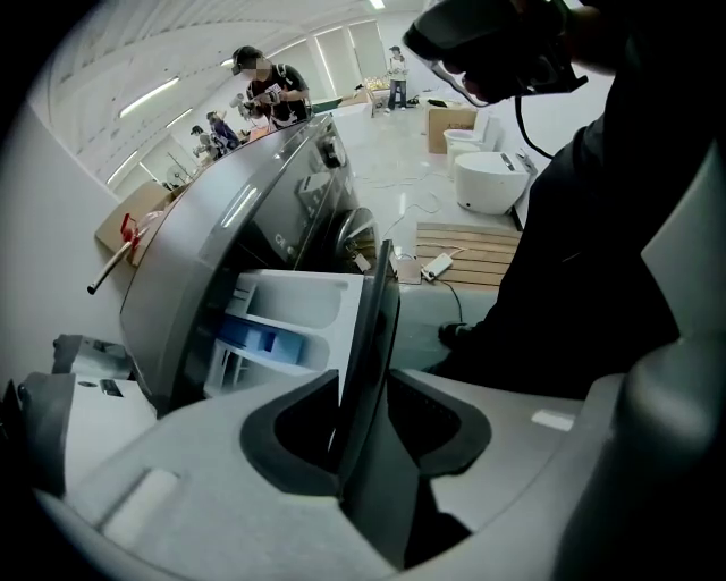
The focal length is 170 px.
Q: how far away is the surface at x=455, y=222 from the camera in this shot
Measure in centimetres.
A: That's 138 cm.
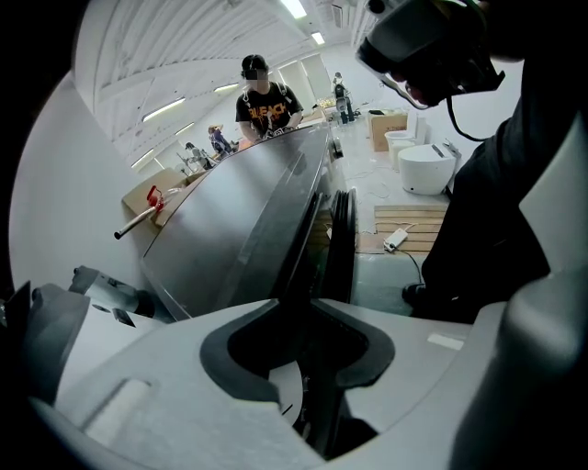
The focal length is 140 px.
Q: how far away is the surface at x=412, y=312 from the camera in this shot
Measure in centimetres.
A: That's 61 cm.
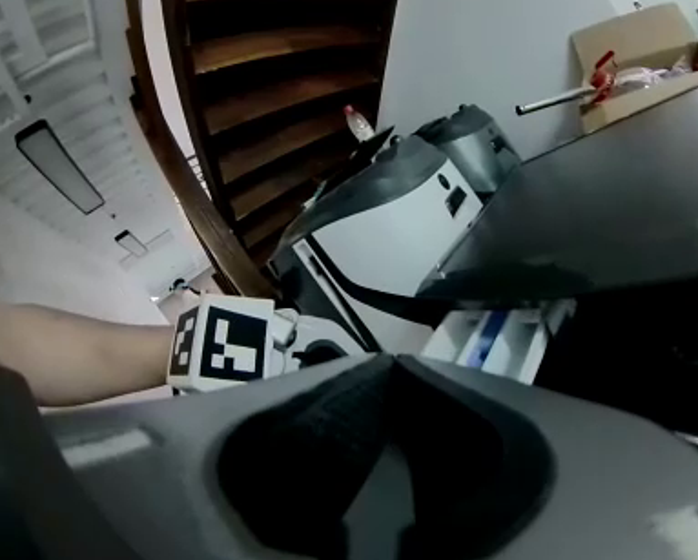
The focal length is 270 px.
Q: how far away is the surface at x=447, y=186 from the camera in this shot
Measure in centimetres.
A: That's 72 cm.
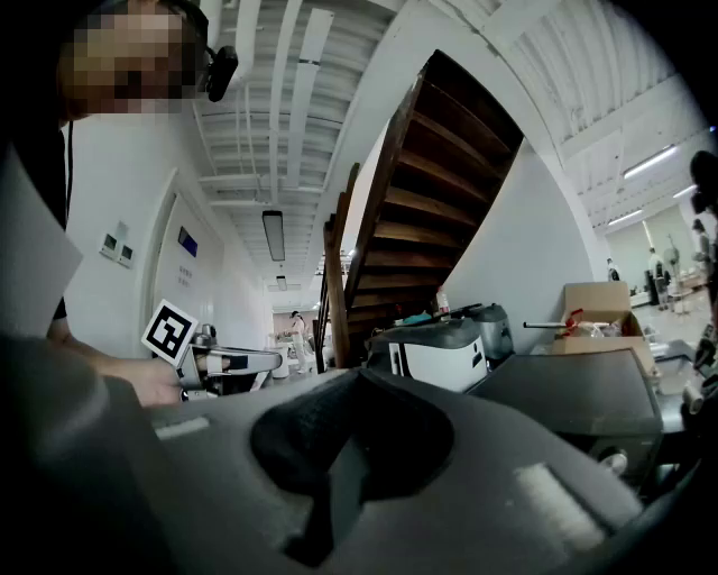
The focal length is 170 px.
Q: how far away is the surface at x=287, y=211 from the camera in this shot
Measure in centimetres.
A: That's 205 cm.
